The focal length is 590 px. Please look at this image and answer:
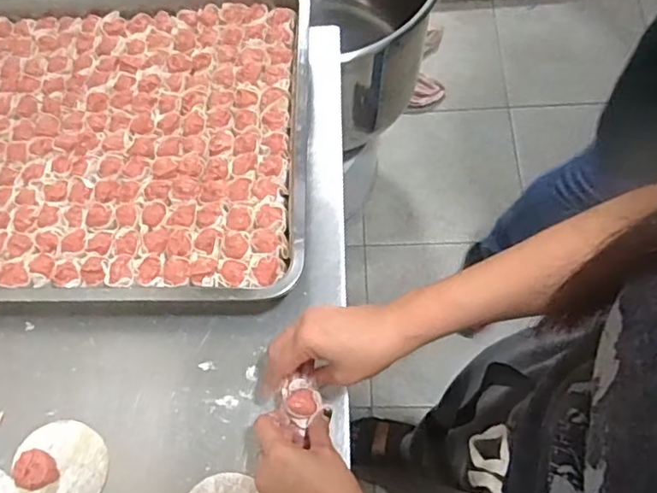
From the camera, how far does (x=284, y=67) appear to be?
0.664m

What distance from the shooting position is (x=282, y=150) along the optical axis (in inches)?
24.18

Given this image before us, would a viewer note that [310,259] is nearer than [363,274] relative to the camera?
Yes

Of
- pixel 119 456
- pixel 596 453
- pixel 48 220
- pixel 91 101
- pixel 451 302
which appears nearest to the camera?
pixel 596 453

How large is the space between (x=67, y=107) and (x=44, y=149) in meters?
0.057

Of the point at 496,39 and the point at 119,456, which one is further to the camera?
the point at 496,39

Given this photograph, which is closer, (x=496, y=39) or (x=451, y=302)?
(x=451, y=302)

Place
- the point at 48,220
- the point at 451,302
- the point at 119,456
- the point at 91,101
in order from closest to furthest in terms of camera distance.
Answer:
the point at 451,302 < the point at 119,456 < the point at 48,220 < the point at 91,101

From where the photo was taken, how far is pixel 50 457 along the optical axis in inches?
19.70

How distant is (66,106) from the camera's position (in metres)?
0.645

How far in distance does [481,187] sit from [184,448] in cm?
120.7

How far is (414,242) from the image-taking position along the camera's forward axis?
4.865ft

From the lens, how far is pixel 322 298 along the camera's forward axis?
57.3 cm

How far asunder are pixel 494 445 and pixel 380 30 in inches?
44.38

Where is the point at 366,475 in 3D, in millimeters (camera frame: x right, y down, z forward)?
(79, 484, 1243)

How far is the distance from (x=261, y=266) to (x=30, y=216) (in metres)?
0.246

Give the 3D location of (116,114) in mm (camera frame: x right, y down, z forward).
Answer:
(-232, -144, 638)

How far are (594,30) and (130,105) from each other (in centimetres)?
150.7

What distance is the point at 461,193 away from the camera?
1.545 meters

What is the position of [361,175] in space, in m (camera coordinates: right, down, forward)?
(0.082, -0.183, 1.555)

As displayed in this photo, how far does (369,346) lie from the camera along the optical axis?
445mm

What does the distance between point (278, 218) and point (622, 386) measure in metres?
0.394

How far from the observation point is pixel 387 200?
1536 millimetres
